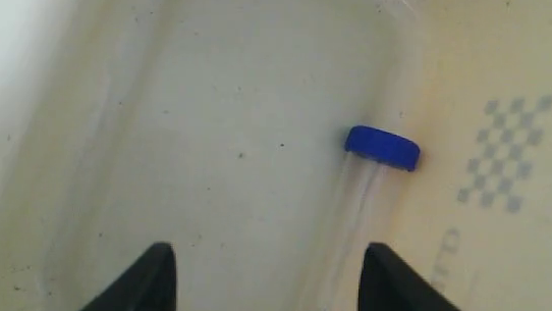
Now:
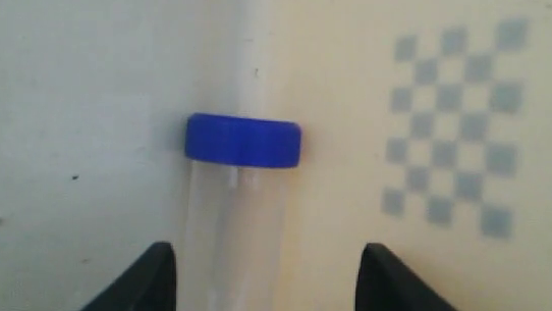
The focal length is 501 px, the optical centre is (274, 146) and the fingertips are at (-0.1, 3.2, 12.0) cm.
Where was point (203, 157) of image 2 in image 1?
[354, 150]
